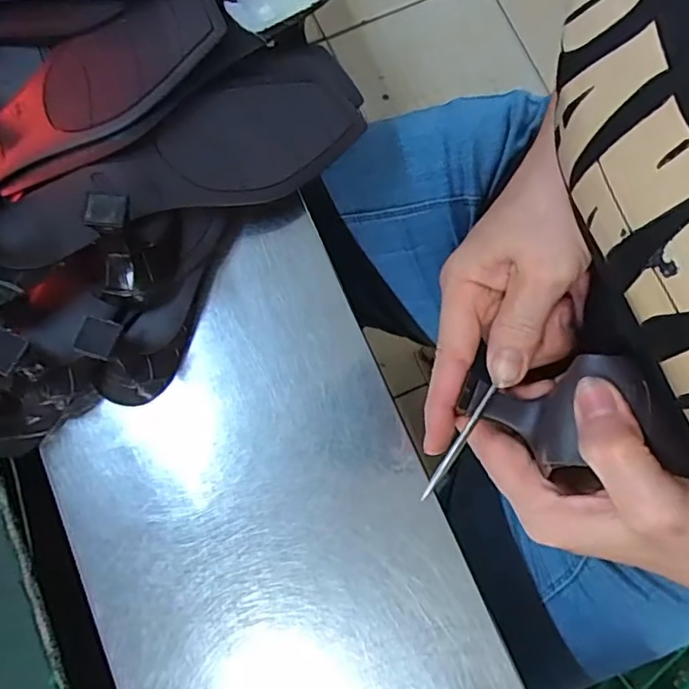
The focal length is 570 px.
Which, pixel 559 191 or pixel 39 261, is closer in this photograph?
pixel 559 191

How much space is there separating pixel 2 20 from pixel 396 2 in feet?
3.861

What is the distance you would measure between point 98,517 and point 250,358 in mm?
122

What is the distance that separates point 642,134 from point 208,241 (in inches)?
9.45

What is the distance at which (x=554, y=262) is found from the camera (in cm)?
24.2

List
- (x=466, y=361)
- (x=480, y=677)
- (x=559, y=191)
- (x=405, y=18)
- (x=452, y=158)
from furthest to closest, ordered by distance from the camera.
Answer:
(x=405, y=18)
(x=452, y=158)
(x=480, y=677)
(x=466, y=361)
(x=559, y=191)

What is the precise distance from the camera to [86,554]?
330mm

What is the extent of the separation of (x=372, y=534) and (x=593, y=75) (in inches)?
9.65

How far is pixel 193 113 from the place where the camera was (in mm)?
334

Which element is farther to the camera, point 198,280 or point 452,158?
point 452,158

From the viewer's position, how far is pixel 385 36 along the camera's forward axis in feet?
4.285

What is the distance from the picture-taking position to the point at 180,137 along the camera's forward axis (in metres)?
0.331

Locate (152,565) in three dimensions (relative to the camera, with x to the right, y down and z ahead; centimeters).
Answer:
(-10.6, 12.2, 32.3)

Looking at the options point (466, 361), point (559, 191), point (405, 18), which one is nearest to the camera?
point (559, 191)

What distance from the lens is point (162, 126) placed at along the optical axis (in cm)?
32.9

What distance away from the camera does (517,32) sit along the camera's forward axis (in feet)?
4.178

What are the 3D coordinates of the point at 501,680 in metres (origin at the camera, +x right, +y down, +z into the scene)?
(0.084, 0.179, 0.306)

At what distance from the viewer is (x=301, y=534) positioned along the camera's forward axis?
319 millimetres

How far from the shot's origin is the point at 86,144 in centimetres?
32.6

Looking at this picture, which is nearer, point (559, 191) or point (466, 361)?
point (559, 191)

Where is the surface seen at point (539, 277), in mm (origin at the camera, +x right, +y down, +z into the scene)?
(86, -29, 247)

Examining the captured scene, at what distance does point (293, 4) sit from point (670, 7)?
25.7 centimetres

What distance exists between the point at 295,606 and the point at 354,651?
1.52 inches
